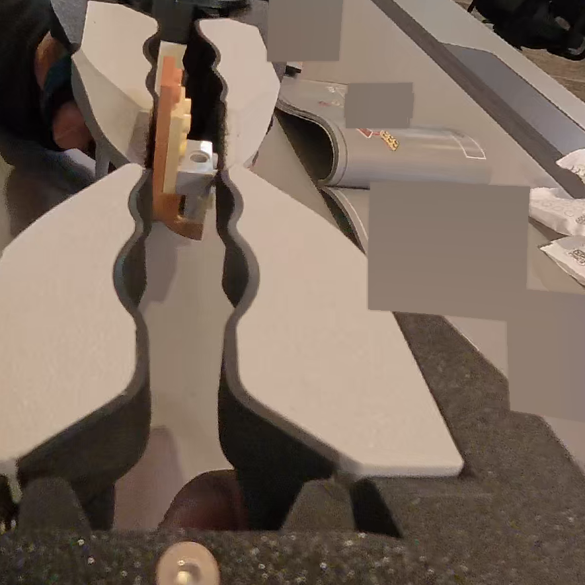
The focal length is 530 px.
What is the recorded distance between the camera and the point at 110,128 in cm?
14.2

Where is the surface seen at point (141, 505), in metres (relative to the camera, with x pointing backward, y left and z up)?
(-0.195, 0.055, -0.074)

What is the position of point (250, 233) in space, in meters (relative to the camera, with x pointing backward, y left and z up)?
(-0.102, 0.009, 0.012)

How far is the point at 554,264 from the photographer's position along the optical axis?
41.2 cm

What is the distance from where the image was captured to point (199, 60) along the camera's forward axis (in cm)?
18.6

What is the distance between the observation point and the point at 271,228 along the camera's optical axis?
10.5 centimetres

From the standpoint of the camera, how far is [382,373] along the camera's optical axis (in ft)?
0.268

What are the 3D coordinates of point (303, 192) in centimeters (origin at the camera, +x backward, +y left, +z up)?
(-36.0, -0.5, 6.9)

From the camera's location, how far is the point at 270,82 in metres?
0.175

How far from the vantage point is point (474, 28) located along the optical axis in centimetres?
79.0

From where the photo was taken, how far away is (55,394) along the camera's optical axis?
6.9 cm

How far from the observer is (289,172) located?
0.370 meters
